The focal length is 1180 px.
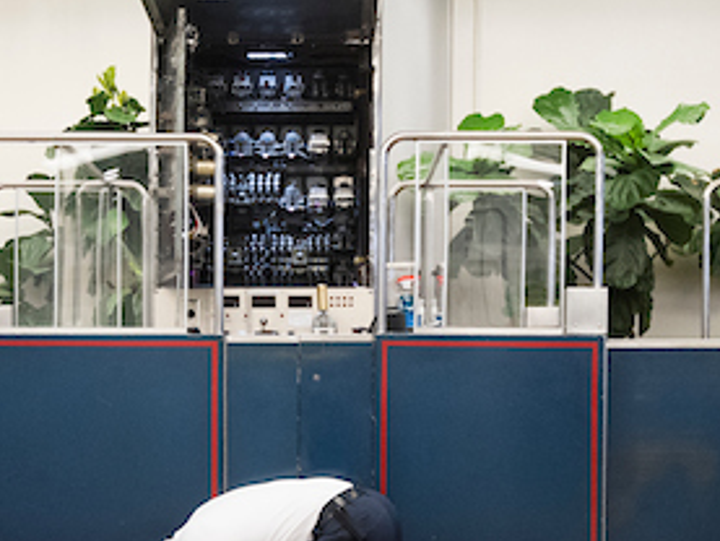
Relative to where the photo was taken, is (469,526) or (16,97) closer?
(469,526)

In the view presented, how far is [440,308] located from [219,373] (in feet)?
4.91

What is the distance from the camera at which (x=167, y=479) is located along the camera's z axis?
4708 mm

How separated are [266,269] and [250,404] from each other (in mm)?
2724

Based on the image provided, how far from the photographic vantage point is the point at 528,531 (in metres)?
4.78

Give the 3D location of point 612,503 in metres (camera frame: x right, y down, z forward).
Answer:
(1.02, 0.95, 4.89)

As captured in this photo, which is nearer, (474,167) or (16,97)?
(474,167)

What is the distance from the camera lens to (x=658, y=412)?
16.2 feet

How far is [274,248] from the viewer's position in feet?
24.4

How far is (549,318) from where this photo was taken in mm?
5360

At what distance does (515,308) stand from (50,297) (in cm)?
236

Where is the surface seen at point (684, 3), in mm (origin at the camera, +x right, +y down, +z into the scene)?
(2724, -2246, 10219)

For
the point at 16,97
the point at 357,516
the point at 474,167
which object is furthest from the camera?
the point at 16,97

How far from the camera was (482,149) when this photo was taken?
7439 millimetres

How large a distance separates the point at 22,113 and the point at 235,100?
336 centimetres

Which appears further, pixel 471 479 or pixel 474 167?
pixel 474 167

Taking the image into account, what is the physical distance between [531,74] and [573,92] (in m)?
0.80

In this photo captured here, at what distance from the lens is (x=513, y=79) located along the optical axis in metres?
10.2

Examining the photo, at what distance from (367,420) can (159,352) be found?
883 mm

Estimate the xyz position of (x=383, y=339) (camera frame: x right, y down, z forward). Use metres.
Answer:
(0.09, 0.28, 4.77)

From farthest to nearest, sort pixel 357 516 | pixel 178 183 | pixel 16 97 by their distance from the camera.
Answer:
pixel 16 97, pixel 178 183, pixel 357 516

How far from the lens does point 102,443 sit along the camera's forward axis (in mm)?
4702

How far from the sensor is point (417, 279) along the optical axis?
16.8 ft
